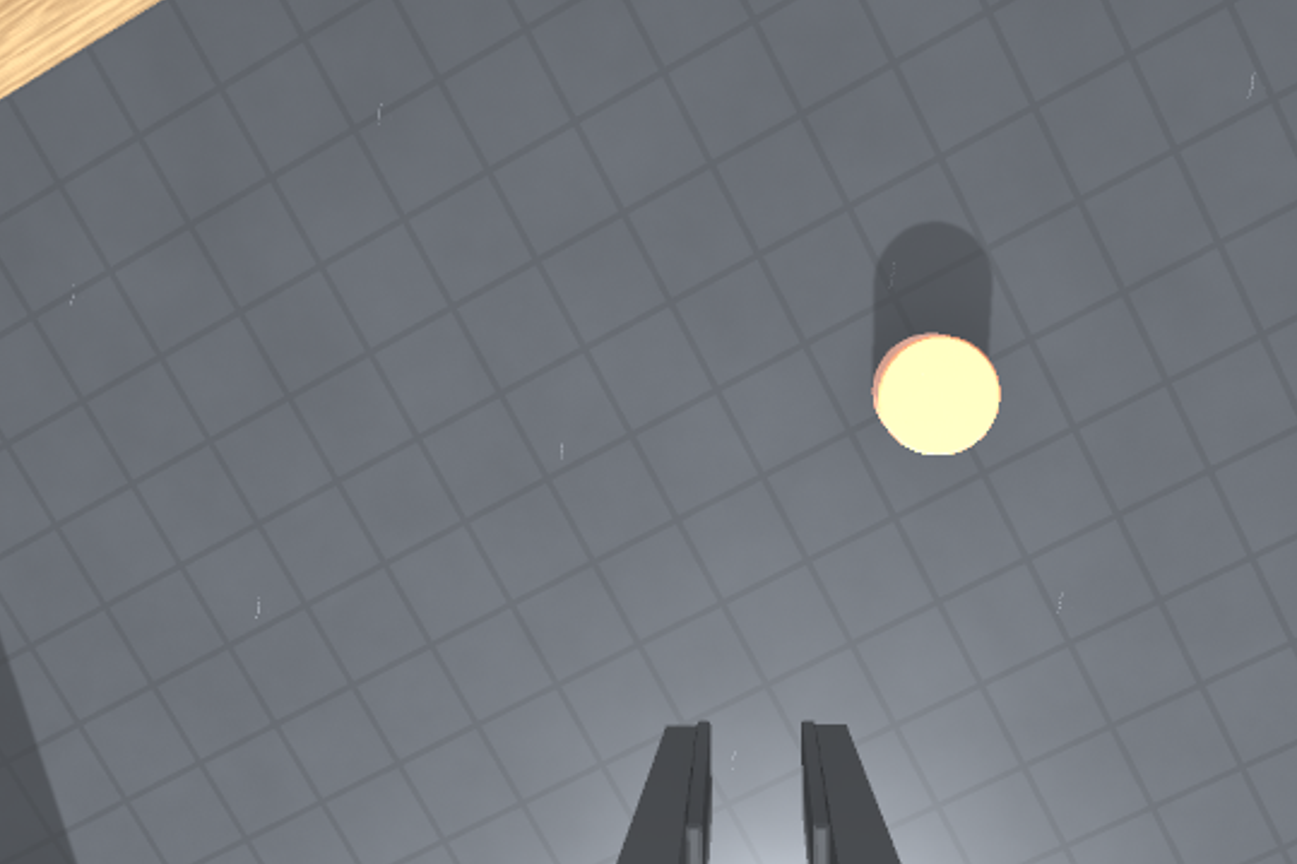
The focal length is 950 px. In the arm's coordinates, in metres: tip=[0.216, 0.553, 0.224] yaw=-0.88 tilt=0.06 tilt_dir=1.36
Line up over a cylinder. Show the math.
Cylinder: at (937, 393)
Where the gripper would land: (776, 452)
Gap right in the image ≈ 0.066 m
Gap up in the image ≈ 0.028 m
Image right, in the arm's axes = (cos(yaw), sin(yaw)) = (cos(-0.88), sin(-0.88)) = (0.637, -0.771)
Image up, in the arm's axes = (-sin(yaw), cos(yaw)) = (0.771, 0.637)
Move = gap right × image right + gap up × image up = 0.066 × (0.637, -0.771) + 0.028 × (0.771, 0.637) = (0.064, -0.033) m
Target = tip + move = (0.216, 0.553) + (0.064, -0.033) = (0.280, 0.520) m
Length of the move = √(0.064² + (-0.033)²) = 0.072 m
Lined up to begin with (within 0.02 m)? 0.072 ≥ 0.02, so no
